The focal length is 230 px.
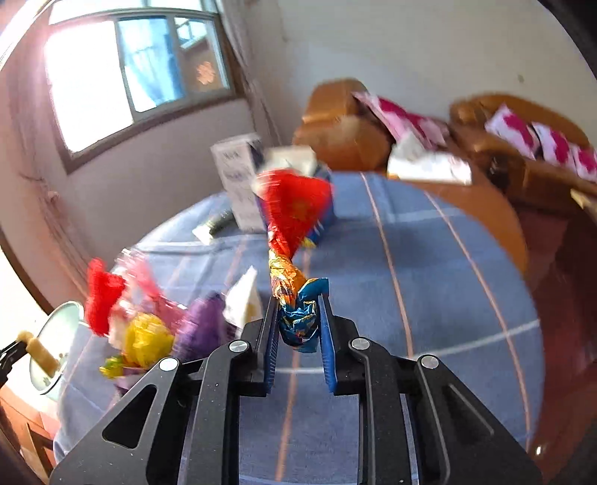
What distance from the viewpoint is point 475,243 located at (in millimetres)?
206

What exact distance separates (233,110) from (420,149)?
5.669 feet

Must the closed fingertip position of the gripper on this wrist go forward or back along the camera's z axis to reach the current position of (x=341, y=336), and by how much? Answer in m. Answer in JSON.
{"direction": "back", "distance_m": 0.047}

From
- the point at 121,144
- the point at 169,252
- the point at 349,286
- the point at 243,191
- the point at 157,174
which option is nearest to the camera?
the point at 349,286

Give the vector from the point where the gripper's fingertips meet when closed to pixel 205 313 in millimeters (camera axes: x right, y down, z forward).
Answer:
(-68, 15, 29)

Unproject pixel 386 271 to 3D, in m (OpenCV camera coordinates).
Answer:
(0.092, 0.027, 0.219)

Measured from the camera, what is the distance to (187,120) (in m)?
1.446

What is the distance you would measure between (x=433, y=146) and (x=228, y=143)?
1.474 metres

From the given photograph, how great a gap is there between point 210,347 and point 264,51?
2.790 m

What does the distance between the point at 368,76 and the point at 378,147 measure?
145.4 centimetres

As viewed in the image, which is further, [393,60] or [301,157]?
[393,60]

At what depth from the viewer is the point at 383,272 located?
0.219 meters

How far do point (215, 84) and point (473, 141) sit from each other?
226.1 centimetres

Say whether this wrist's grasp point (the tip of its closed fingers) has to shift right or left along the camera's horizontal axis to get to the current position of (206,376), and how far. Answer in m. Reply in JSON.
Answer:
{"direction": "left", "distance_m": 0.028}

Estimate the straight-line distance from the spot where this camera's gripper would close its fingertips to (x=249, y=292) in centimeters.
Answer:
8.9

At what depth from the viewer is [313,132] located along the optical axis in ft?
3.318

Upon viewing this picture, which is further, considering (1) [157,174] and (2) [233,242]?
(1) [157,174]

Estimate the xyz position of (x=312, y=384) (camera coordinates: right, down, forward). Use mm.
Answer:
(13, 104, 149)

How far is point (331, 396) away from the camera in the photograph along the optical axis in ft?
0.454

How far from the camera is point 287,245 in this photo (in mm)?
166

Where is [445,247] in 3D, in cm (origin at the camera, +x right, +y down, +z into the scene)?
(16.8, 0.3, 21.8)

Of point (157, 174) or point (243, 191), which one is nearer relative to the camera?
point (243, 191)

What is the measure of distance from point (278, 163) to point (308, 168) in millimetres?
35

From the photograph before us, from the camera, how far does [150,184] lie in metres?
1.271

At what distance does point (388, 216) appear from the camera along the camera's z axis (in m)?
0.289

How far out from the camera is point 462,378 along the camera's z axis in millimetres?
112

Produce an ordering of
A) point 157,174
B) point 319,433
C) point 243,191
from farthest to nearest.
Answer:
point 157,174 → point 243,191 → point 319,433
